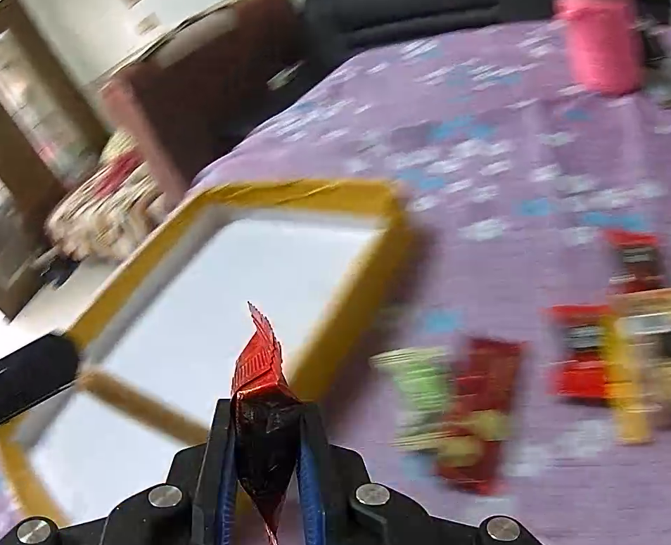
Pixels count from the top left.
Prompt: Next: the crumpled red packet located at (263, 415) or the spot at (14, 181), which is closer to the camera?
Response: The crumpled red packet located at (263, 415).

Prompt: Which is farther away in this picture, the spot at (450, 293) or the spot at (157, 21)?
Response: The spot at (157, 21).

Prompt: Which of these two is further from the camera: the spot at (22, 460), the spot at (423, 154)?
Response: The spot at (423, 154).

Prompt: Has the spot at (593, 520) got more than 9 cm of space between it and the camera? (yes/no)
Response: Yes.

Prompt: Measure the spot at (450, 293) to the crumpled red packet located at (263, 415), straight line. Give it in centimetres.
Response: 18.7 cm.

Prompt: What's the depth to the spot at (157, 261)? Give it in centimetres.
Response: 38.9 cm.

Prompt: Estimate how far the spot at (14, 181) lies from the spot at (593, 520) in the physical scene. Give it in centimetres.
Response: 345.5 cm.

